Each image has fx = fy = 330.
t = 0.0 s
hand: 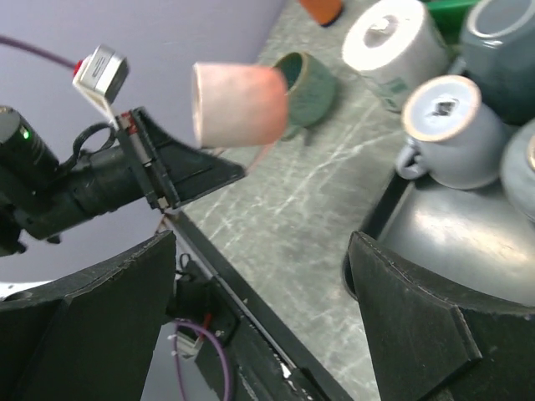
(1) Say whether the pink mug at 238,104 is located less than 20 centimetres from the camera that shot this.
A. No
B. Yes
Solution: A
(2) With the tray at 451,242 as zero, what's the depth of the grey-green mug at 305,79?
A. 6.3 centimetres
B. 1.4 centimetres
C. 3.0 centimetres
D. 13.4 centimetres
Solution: D
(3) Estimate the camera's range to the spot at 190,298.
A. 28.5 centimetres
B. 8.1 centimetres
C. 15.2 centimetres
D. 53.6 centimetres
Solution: D
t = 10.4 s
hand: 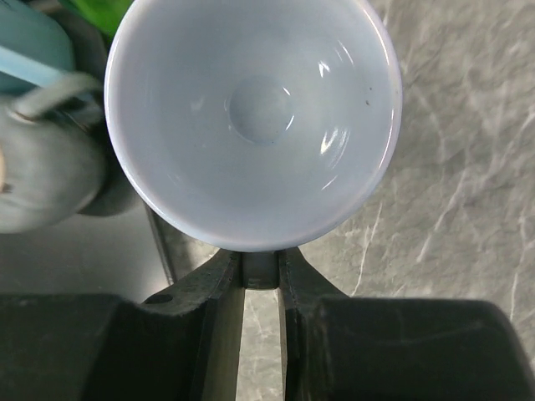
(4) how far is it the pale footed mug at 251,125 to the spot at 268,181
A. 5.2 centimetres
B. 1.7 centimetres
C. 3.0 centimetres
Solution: C
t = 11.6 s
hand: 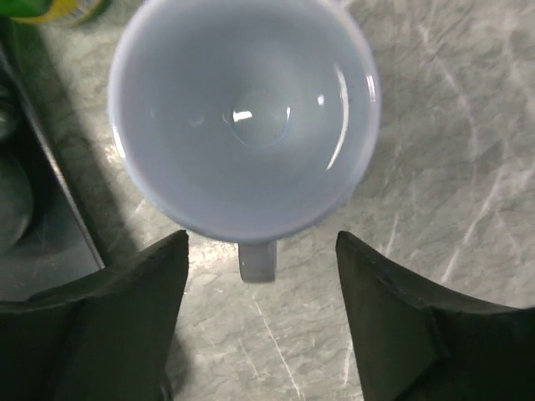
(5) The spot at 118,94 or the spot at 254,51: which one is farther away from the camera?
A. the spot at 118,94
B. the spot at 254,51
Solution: B
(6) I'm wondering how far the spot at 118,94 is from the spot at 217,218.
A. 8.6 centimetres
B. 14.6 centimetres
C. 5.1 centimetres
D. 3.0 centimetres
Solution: C
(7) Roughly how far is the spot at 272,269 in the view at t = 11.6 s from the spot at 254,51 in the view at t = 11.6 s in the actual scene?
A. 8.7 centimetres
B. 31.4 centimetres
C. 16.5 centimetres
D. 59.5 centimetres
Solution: A
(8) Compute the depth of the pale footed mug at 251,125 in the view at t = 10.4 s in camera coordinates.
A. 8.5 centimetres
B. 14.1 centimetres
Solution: B
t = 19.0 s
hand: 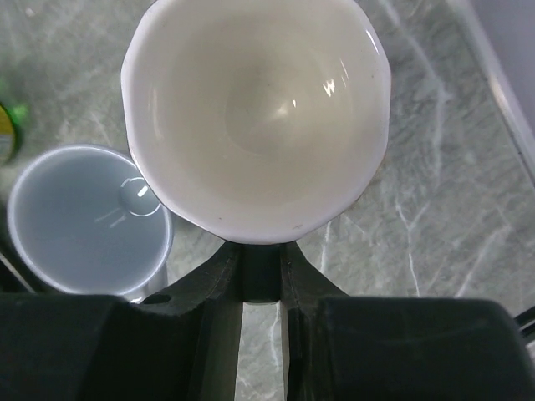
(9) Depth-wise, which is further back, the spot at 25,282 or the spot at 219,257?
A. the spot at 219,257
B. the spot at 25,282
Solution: B
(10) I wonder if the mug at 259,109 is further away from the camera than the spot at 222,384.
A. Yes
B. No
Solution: A
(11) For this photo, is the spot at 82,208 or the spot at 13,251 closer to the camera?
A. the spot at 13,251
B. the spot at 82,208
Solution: B
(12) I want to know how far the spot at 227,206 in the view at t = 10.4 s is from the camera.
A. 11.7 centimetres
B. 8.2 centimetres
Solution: A
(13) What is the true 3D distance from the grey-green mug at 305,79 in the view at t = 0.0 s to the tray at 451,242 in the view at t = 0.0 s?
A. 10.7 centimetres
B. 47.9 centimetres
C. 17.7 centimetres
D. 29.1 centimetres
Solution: D
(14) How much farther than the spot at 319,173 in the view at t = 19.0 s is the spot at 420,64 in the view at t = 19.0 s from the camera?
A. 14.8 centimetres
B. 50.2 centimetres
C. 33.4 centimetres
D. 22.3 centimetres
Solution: A
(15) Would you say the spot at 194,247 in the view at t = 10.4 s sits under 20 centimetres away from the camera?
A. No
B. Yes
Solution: A
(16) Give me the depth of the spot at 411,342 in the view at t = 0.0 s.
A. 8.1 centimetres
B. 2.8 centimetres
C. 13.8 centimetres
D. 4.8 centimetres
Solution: A
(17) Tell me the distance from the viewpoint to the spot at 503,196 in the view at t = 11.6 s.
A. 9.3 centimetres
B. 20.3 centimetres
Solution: B
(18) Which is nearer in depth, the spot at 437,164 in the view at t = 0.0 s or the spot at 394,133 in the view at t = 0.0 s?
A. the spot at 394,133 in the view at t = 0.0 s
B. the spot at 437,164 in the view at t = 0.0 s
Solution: B
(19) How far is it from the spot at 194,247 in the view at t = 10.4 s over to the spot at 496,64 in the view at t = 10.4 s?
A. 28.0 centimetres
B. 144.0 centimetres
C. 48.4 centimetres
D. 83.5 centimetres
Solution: A
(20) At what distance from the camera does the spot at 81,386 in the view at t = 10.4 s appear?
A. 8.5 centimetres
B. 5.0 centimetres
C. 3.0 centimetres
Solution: C
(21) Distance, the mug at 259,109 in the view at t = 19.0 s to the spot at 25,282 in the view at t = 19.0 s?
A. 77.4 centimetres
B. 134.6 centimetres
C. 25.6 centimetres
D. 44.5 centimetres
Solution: C
